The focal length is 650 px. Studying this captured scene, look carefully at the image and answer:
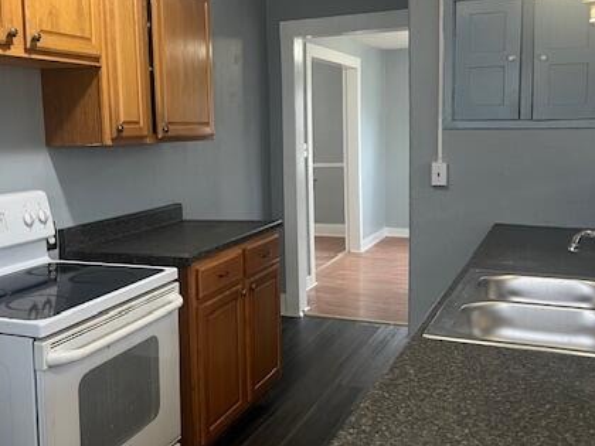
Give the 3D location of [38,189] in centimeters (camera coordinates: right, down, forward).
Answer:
(-100, -13, 248)

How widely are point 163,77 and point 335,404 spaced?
5.81 feet

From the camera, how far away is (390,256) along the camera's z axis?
6738mm

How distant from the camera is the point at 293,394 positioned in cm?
338

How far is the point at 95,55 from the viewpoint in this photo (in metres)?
2.31

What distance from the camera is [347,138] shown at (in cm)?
678

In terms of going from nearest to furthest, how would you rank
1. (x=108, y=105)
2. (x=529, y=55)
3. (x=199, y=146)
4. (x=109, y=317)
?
(x=109, y=317)
(x=108, y=105)
(x=529, y=55)
(x=199, y=146)

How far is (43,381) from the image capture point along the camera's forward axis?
167 cm

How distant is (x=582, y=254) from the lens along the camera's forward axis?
92.8 inches

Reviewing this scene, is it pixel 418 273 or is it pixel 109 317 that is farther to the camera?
pixel 418 273

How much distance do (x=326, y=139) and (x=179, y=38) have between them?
185 inches

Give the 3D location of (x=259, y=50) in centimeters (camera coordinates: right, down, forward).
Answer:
(-25, -115, 429)

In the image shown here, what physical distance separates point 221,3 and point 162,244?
177cm

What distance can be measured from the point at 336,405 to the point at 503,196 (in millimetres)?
1281

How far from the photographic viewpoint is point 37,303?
1.87 meters

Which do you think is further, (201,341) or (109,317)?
(201,341)

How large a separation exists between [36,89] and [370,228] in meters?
5.35

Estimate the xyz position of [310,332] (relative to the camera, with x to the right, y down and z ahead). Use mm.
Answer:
(85, 713, 4331)

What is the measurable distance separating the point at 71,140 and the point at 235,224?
98cm

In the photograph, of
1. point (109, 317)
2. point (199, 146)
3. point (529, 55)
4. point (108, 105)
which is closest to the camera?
point (109, 317)

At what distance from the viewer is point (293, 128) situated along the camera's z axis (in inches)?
173

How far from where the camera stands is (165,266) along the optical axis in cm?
244

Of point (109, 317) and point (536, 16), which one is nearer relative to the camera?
point (109, 317)
